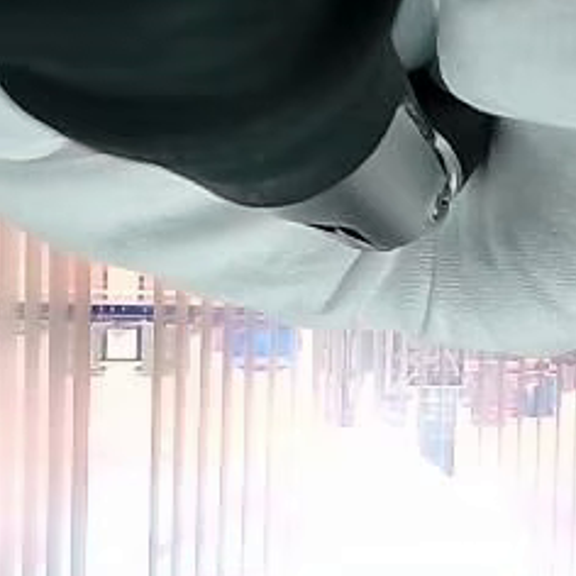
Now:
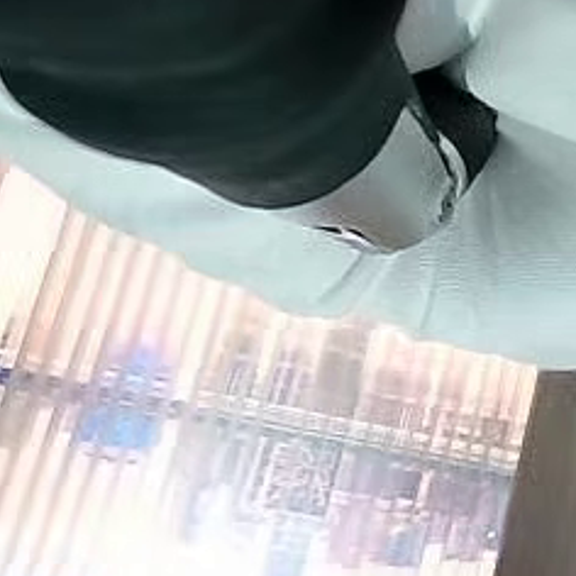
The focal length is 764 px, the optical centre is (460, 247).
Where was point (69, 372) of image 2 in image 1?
[204, 300]
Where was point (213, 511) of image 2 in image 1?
[363, 396]
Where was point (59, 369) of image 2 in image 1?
[195, 300]
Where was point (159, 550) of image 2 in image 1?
[324, 437]
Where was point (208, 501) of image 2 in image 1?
[357, 388]
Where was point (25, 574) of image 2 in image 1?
[217, 477]
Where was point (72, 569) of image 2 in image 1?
[254, 466]
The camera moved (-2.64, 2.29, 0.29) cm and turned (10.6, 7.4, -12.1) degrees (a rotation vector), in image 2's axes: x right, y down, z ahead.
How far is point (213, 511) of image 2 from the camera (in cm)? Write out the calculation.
Match in image 1: (363, 396)
Lens distortion: small
Without the rotation = (363, 396) rotated by (-10.6, -7.4, 12.1) degrees = (205, 519)
Shift in x = 205 - 213 = -8 px, too small to triangulate
Depth ≈ 183.6 cm
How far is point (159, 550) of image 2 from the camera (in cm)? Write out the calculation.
Match in image 1: (324, 437)
Lens distortion: small
Without the rotation = (324, 437) rotated by (-10.6, -7.4, 12.1) degrees = (150, 557)
Shift in x = 150 - 159 = -9 px, too small to triangulate
Depth ≈ 178.3 cm
